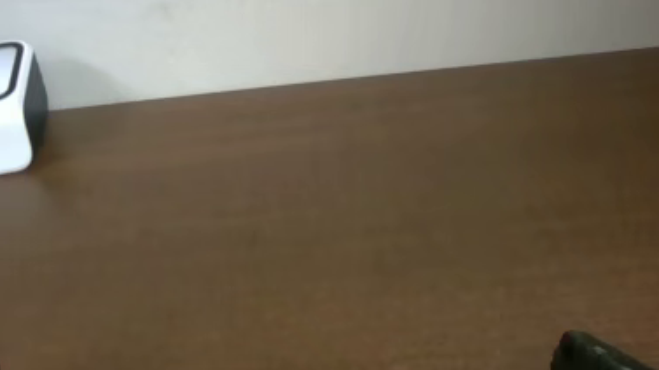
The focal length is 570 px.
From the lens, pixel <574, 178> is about 44.5 centimeters away.
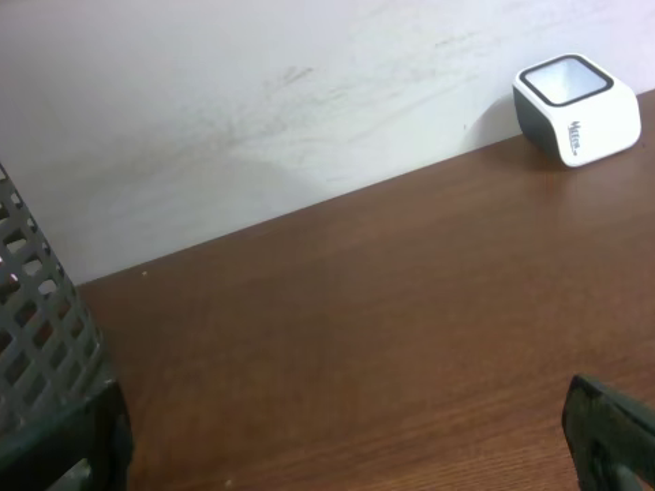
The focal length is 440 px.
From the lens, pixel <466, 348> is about 32.4 centimeters away.
